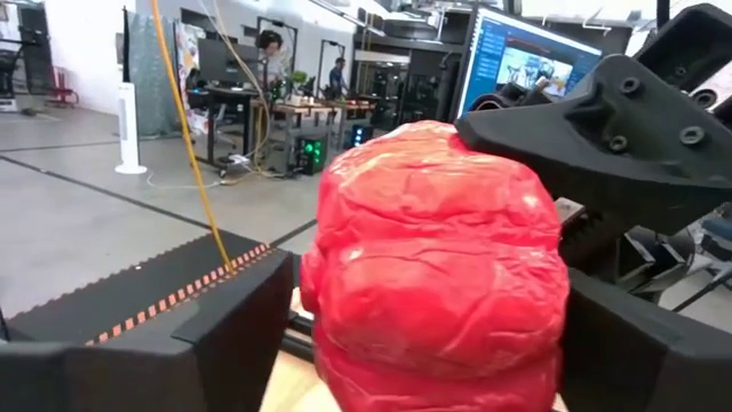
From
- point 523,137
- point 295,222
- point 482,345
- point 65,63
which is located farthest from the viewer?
point 65,63

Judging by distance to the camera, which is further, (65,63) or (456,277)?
(65,63)

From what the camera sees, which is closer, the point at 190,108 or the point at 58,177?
the point at 58,177

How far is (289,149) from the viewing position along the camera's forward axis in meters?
4.88

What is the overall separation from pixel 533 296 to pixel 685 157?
7.6 centimetres

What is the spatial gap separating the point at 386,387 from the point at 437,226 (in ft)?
0.11

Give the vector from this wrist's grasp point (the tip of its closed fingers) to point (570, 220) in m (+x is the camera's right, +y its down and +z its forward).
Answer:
(0.069, -0.015, 0.035)

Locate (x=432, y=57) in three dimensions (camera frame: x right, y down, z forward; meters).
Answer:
(0.995, -2.362, 5.747)

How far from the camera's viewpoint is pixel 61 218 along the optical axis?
2797 millimetres

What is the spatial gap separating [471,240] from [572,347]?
0.04m

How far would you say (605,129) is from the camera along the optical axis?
0.365 feet

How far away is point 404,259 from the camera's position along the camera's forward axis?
0.232 feet

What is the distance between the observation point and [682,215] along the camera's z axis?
10.6cm

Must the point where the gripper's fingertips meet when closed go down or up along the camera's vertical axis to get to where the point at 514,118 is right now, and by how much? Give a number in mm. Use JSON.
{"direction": "up", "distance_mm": 41}

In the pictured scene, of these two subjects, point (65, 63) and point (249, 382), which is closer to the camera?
point (249, 382)

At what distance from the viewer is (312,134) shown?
17.081 ft

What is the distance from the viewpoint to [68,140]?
468.8 centimetres

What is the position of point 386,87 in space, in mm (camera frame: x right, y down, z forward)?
(276, -1971, 5978)

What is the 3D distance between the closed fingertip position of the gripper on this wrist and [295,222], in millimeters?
3376

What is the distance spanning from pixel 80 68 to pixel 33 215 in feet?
13.17

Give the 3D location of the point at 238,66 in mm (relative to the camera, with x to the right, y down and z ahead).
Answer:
(-1578, -1728, 4464)

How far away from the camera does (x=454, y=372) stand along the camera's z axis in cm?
6.8

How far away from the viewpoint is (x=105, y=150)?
184.82 inches

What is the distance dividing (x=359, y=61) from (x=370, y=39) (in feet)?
1.25

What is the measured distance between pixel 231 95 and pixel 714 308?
512.3 centimetres

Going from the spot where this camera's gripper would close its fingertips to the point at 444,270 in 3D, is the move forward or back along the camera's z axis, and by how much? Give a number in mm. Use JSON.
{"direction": "back", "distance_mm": 41}

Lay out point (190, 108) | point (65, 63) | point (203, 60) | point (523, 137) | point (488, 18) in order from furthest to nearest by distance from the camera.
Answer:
point (65, 63) > point (190, 108) > point (203, 60) > point (488, 18) > point (523, 137)
